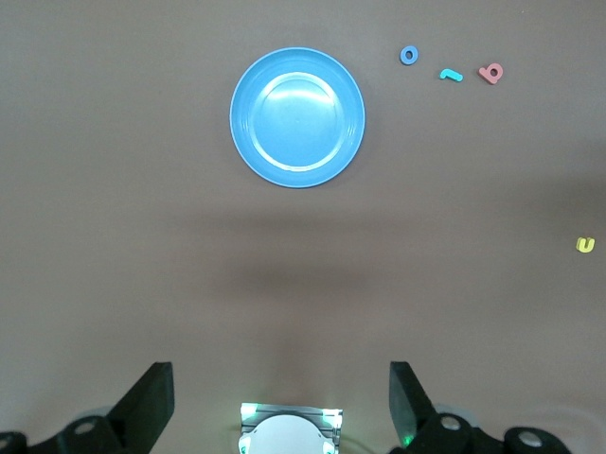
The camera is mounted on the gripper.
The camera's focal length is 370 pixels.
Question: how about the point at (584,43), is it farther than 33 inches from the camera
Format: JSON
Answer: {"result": false}

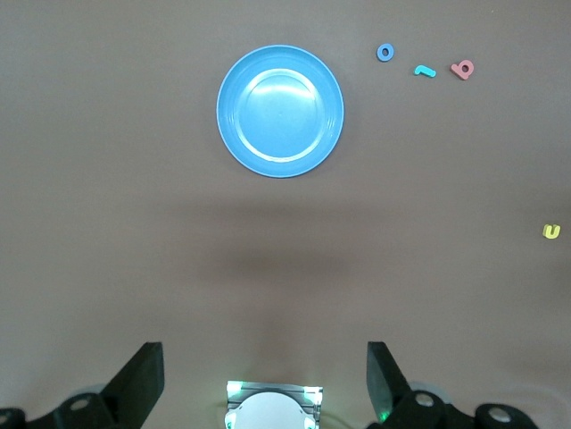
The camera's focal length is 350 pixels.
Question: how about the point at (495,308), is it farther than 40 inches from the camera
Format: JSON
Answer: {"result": false}

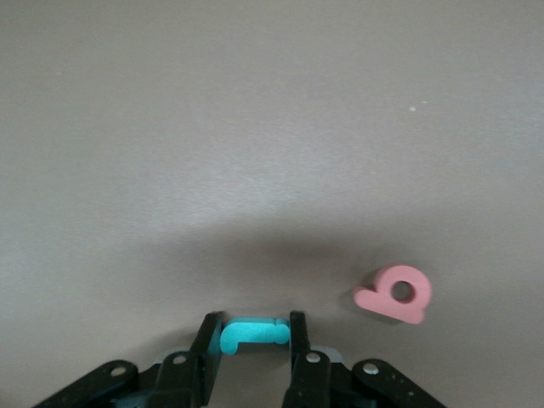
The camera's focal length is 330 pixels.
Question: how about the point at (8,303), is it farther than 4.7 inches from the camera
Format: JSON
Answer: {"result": true}

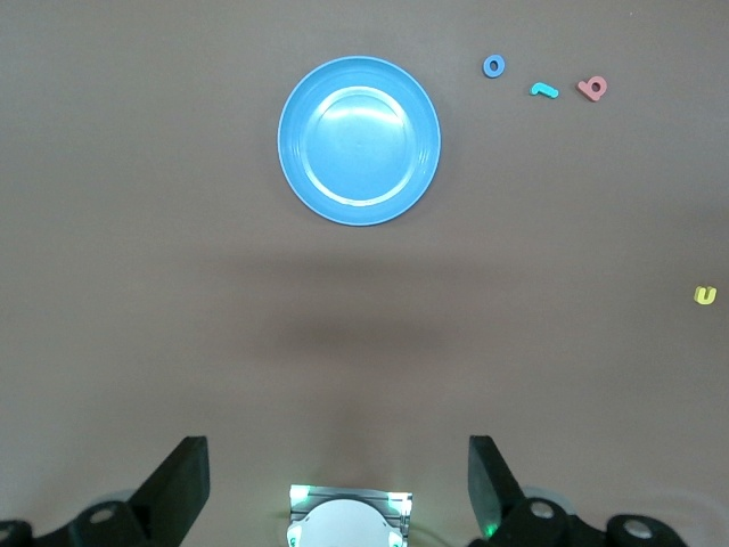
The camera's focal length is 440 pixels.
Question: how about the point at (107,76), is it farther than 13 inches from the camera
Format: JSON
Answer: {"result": true}

